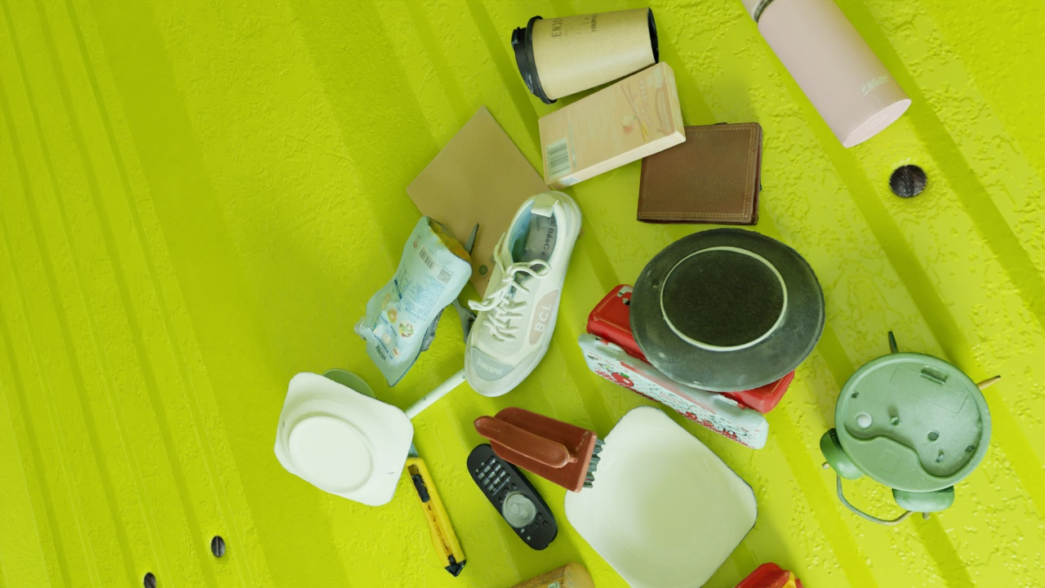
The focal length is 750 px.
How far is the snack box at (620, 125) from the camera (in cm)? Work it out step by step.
Opposite edges: (542, 153), (679, 100)
Physical size parallel to the image plane ~ 15.5 cm
Size in the image = sqrt((679 - 542)**2 + (153 - 100)**2) = 147 px
Distance from the camera = focal length * physical size / size in the image = 750 * 15.5 / 147 = 79.1 cm
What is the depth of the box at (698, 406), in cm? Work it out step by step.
Opposite edges: (587, 317), (773, 409)
Physical size parallel to the image plane ~ 20.6 cm
Size in the image = sqrt((773 - 587)**2 + (409 - 317)**2) = 208 px
Distance from the camera = focal length * physical size / size in the image = 750 * 20.6 / 208 = 74.3 cm
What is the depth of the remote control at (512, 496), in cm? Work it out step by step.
Opposite edges: (474, 447), (551, 542)
Physical size parallel to the image plane ~ 13.8 cm
Size in the image = sqrt((551 - 474)**2 + (542 - 447)**2) = 122 px
Distance from the camera = focal length * physical size / size in the image = 750 * 13.8 / 122 = 84.8 cm
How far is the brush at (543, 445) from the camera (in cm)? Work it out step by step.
Opposite edges: (474, 424), (591, 462)
Physical size parallel to the image plane ~ 13.0 cm
Size in the image = sqrt((591 - 474)**2 + (462 - 424)**2) = 123 px
Distance from the camera = focal length * physical size / size in the image = 750 * 13.0 / 123 = 79.3 cm
